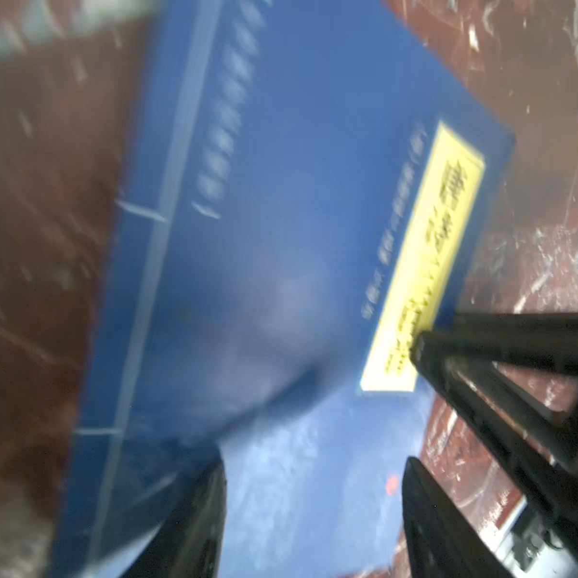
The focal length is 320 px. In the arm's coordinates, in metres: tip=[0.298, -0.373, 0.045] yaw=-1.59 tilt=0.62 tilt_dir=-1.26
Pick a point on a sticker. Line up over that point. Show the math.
Sticker: pixel (447, 191)
Where the gripper would land: (285, 435)
Gap right in the picture ≈ 0.077 m
Gap up in the picture ≈ 0.072 m
Picture right, in the arm's axes = (cos(yaw), sin(yaw)) = (cos(-1.59), sin(-1.59)) = (-0.019, -1.000)
Picture up, in the arm's axes = (-sin(yaw), cos(yaw)) = (1.000, -0.019)
Move = gap right · picture right + gap up · picture up = 0.077 · (-0.019, -1.000) + 0.072 · (1.000, -0.019) = (0.071, -0.078) m
New position = tip + move = (0.298, -0.373) + (0.071, -0.078) = (0.369, -0.451) m
Length of the move = √(0.071² + (-0.078)²) = 0.105 m
Lined up to begin with (within 0.02 m)? 0.105 ≥ 0.02, so no
